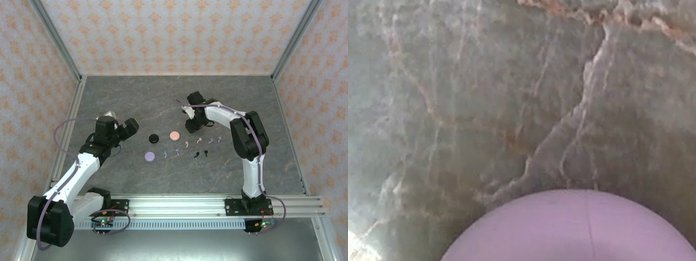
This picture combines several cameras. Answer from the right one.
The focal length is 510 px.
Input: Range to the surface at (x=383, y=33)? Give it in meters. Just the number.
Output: 0.09
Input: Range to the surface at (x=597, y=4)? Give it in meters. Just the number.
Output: 0.09
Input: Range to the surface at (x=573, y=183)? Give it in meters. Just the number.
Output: 0.09
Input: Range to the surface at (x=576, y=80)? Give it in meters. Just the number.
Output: 0.09
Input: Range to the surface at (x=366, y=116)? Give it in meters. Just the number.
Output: 0.09
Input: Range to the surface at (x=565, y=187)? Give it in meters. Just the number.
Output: 0.09
